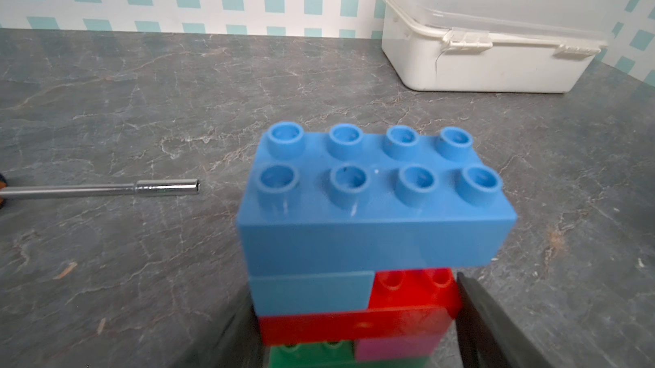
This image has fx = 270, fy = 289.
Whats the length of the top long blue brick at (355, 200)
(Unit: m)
0.061 m.
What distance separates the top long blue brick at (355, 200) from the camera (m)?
0.061 m.
